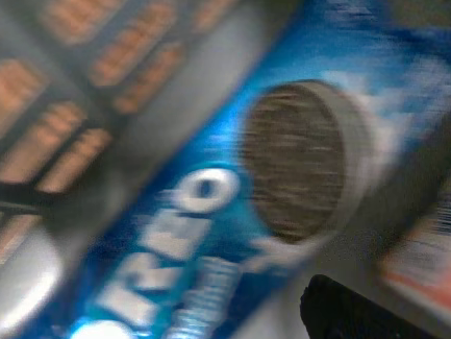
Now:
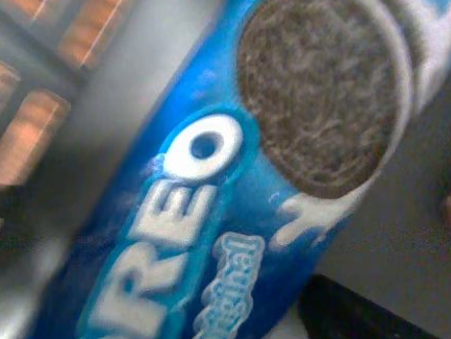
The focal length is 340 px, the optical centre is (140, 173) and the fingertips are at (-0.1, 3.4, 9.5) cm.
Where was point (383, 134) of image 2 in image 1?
[336, 203]
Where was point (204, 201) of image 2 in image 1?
[200, 230]
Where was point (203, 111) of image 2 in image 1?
[209, 163]
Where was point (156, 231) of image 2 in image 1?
[159, 246]
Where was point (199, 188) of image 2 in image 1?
[198, 219]
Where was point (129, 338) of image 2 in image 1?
[124, 323]
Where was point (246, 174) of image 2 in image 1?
[235, 215]
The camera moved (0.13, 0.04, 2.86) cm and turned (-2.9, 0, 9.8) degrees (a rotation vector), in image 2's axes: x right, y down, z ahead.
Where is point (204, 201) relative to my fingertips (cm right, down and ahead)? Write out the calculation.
Same point in image 1: (200, 230)
Lens distortion: too large to triangulate
Depth: about 8.7 cm
Right of the camera = (x - centre x) * depth / focal length = (204 - 140) * 8.7 / 340 = 1.6 cm
Down from the camera = (y - centre y) * depth / focal length = (201 - 173) * 8.7 / 340 = 0.7 cm
From the fingertips = (right, down, depth) - fingertips = (1.6, 0.7, 8.7) - (-0.1, 3.4, 9.5) = (1.7, -2.7, -0.8) cm
If I closed now, would that point be between the fingertips? no
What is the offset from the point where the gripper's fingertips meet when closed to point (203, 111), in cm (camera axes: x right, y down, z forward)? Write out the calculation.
Same point in image 1: (209, 163)
Lens distortion: too large to triangulate
Depth: about 8.9 cm
Right of the camera = (x - centre x) * depth / focal length = (203 - 140) * 8.9 / 340 = 1.6 cm
Down from the camera = (y - centre y) * depth / focal length = (111 - 173) * 8.9 / 340 = -1.6 cm
From the fingertips = (right, down, depth) - fingertips = (1.6, -1.6, 8.9) - (-0.1, 3.4, 9.5) = (1.7, -5.0, -0.6) cm
If I closed now, would that point be between the fingertips? no
